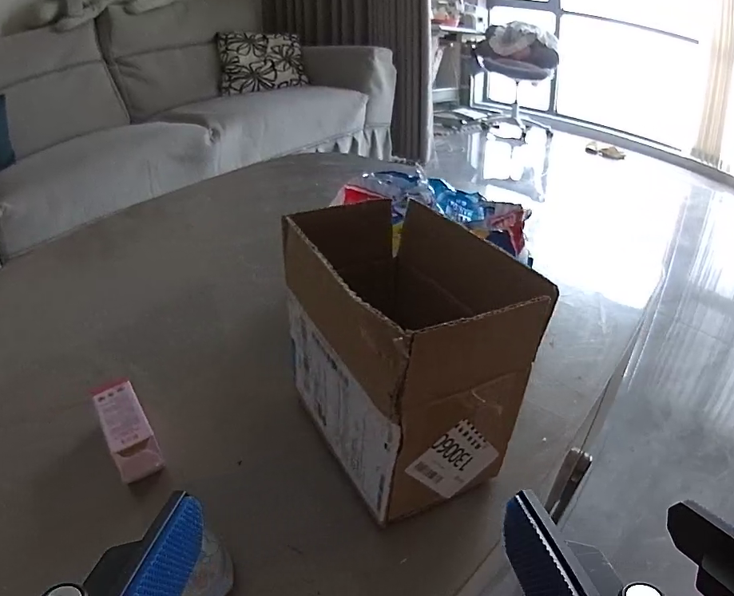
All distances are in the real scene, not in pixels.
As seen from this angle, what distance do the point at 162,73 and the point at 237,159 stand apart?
2.266ft

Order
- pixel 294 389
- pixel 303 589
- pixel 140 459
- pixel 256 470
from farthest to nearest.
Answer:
pixel 294 389 > pixel 256 470 > pixel 140 459 > pixel 303 589

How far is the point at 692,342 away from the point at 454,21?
2757mm

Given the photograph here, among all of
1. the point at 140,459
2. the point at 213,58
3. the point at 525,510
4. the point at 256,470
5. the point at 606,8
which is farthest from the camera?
the point at 606,8

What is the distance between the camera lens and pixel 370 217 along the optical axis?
30.2 centimetres

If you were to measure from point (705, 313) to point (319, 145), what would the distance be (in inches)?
57.81

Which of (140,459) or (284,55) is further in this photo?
(284,55)

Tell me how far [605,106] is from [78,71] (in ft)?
11.554

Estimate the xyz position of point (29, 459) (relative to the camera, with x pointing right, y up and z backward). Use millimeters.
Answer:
(-237, -104, -270)

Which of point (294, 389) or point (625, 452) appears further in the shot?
point (625, 452)

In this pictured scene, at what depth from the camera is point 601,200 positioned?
6.790ft

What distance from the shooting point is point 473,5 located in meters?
3.162

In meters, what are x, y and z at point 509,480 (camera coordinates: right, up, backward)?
(0.086, -0.105, -0.267)

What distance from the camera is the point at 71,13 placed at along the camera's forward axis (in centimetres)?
144.4

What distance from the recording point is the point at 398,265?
31.7 centimetres

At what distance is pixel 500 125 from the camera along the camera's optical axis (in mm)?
3300

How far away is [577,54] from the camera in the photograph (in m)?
3.299

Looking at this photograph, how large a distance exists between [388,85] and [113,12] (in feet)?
4.020

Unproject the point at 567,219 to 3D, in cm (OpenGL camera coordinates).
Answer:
(27.7, 11.7, -63.9)

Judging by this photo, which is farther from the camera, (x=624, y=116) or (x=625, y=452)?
(x=624, y=116)

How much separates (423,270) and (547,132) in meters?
3.485

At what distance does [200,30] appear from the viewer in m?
1.915

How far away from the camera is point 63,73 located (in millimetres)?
1487
